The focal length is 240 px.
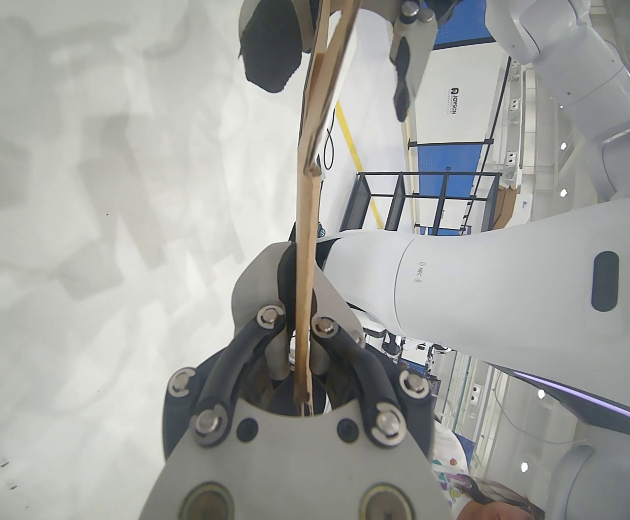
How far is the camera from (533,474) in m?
3.41

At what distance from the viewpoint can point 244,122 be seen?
10.79 inches

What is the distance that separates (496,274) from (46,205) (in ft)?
1.60

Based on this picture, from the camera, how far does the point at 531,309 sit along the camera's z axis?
0.28m

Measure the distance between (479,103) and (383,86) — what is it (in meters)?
1.34

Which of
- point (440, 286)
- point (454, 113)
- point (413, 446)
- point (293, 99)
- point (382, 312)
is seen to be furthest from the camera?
point (454, 113)

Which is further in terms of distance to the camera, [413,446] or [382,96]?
[382,96]

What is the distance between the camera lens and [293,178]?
38.4 centimetres

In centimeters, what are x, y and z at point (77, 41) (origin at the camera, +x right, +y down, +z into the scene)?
(-14.6, -14.5, 13.2)

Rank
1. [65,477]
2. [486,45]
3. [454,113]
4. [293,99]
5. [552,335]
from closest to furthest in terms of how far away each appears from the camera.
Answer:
1. [65,477]
2. [552,335]
3. [293,99]
4. [486,45]
5. [454,113]

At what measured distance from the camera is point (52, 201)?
0.465ft

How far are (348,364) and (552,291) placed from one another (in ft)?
1.14

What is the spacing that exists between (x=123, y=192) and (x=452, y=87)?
373.2 centimetres

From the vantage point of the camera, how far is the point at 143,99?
17.7cm

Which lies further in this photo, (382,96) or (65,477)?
(382,96)

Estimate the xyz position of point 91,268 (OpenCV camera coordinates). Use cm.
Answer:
(-15.5, 0.3, 16.8)

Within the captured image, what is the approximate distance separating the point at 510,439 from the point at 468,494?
17.426ft

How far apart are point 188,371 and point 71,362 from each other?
165 millimetres

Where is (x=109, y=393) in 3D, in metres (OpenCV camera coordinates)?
(-0.163, 0.110, 0.189)

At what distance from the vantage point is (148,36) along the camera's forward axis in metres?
0.17

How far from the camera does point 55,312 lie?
152mm

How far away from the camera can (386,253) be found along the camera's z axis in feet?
1.54

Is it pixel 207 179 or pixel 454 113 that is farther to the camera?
pixel 454 113
